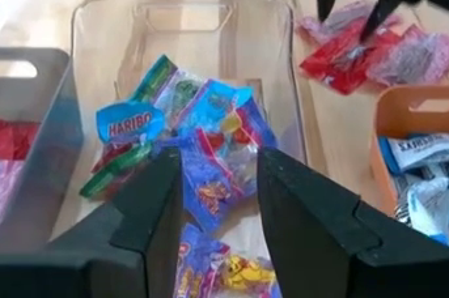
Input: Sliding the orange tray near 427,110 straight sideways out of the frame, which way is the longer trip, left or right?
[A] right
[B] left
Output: B
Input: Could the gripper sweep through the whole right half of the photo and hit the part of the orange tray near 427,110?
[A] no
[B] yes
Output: B
